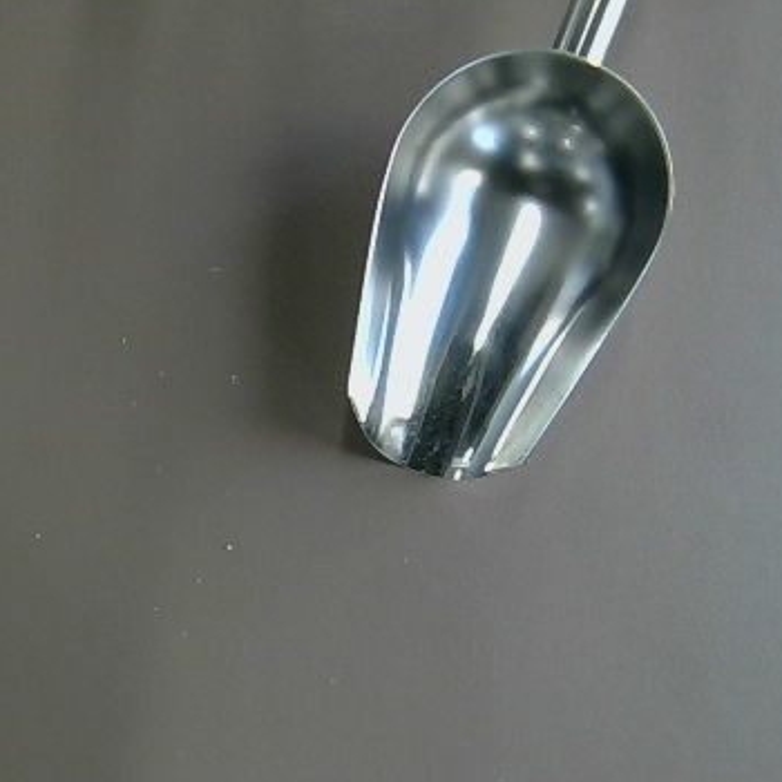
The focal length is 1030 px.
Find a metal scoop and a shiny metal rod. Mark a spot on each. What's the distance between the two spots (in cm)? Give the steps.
Metal scoop: at (526, 202), depth ≈ 37.7 cm
Shiny metal rod: at (588, 43), depth ≈ 35.7 cm
Gap across the image ≈ 5.2 cm
Depth gap = 37.7 - 35.7 = 2.0 cm
Total distance = sqrt(gap across the image^2 + depth gap^2) = sqrt(5.2^2 + 2.0^2) = 5.6 cm
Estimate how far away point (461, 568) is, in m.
0.380
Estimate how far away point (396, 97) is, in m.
0.399
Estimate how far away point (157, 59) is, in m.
0.399
